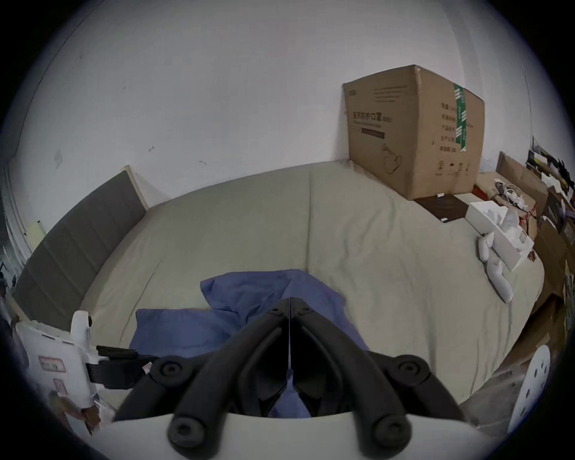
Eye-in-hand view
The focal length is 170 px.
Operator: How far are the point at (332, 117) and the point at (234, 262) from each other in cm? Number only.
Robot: 96.2
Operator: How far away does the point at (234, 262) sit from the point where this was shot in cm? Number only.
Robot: 42.0
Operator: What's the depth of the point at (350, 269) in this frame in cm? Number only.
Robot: 34.5
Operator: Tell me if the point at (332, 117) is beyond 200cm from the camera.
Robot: no
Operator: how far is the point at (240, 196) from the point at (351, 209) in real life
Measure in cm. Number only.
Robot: 49.9
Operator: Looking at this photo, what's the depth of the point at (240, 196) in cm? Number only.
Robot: 76.4
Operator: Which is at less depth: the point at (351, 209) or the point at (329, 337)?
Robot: point at (329, 337)
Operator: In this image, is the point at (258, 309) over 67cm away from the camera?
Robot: no
